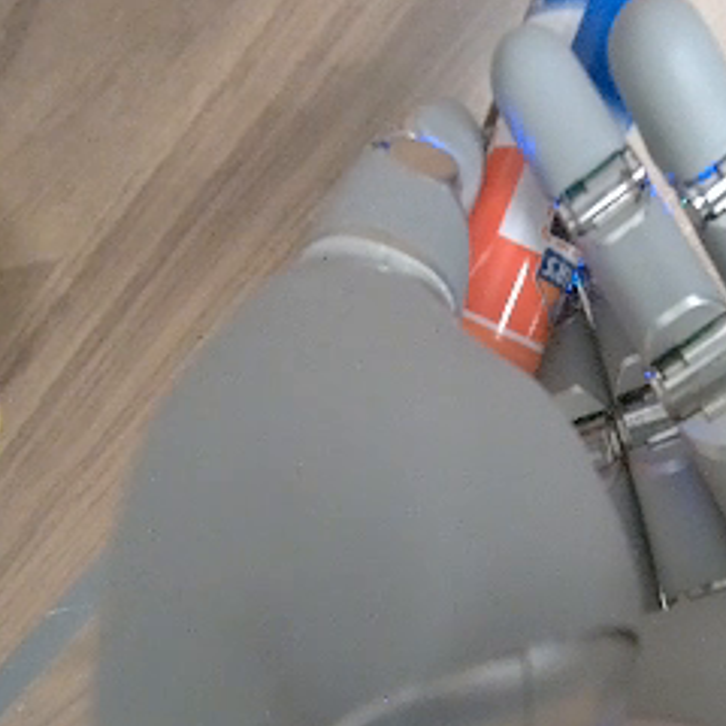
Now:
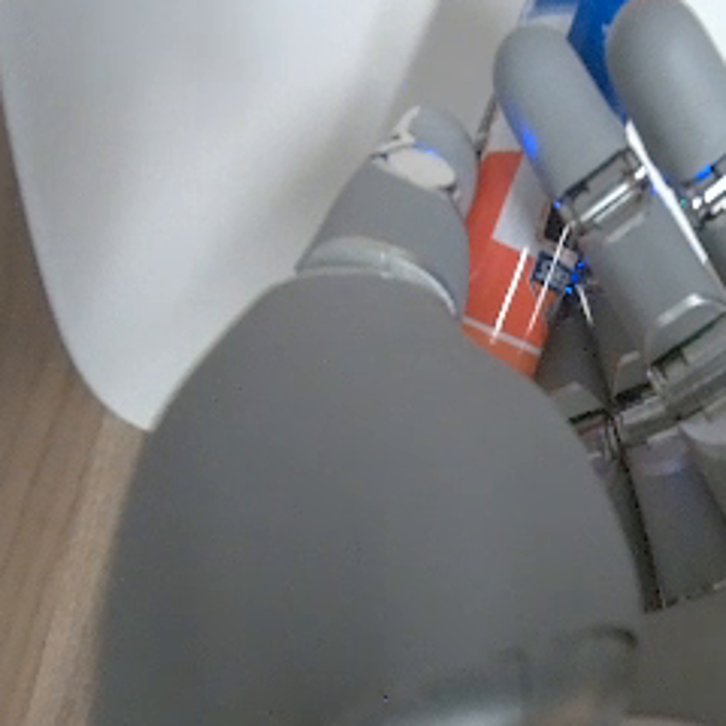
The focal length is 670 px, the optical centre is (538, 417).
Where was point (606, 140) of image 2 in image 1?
moved
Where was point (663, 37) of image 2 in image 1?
moved
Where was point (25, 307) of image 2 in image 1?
out of view
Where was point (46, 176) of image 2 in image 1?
out of view
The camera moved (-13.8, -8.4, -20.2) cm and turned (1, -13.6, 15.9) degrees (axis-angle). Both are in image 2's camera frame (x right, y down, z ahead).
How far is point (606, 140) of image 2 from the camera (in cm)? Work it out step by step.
In image 1: it moved, so can't triangulate
Depth ≈ 11.1 cm
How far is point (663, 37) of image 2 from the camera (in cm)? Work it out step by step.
In image 1: it moved, so can't triangulate
Depth ≈ 10.0 cm
